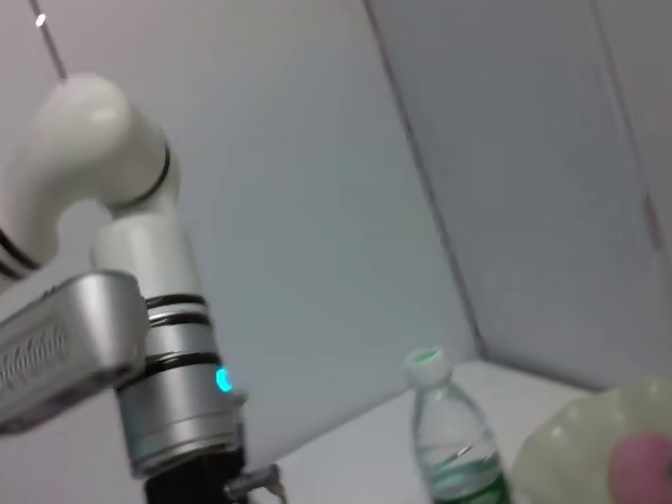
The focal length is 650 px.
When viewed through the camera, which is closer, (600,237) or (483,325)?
(600,237)

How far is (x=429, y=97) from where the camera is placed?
0.823 metres

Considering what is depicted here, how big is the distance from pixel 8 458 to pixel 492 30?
719 millimetres

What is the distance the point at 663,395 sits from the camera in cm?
55.7

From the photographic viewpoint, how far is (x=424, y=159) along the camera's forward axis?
0.898m

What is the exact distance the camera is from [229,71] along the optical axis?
0.840 meters

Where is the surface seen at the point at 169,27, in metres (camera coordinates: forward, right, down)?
(0.819, -0.206, -0.279)

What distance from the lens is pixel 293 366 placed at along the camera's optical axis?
2.873 ft

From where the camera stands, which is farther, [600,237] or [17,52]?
[17,52]

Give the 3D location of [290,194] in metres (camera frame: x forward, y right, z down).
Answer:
(0.866, -0.061, -0.077)

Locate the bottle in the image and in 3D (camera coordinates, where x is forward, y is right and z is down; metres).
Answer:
[452, 448], at (0.460, 0.082, 0.138)

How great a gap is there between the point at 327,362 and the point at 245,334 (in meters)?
0.121

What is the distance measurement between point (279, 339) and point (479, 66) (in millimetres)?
425

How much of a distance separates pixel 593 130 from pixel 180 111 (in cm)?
49.4

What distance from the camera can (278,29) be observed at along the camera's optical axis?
85.7 centimetres

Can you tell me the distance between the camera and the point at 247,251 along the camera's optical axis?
852 mm

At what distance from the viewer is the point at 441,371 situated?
0.462 meters

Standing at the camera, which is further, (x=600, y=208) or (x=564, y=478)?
(x=600, y=208)
